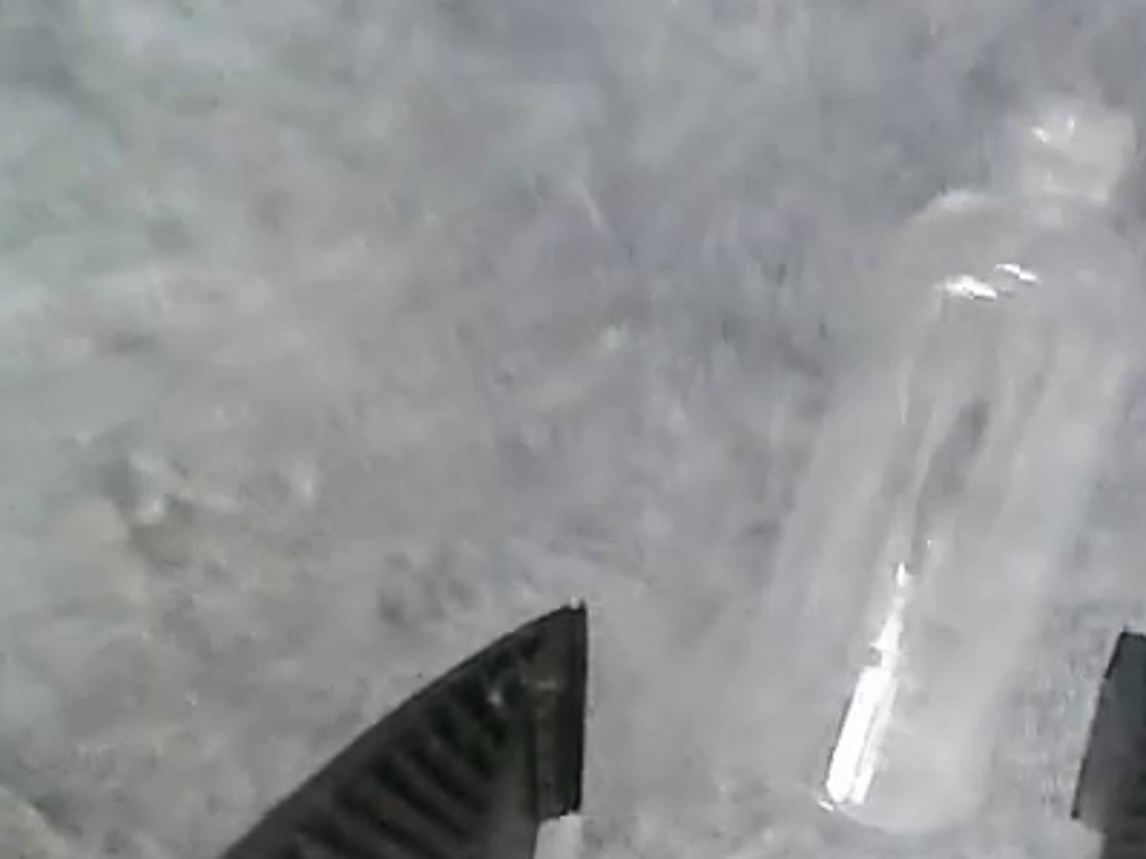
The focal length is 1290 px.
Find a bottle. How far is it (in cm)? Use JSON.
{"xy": [989, 369], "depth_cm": 22.5}
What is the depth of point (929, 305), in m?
0.220
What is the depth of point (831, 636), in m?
0.233
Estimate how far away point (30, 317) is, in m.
0.195
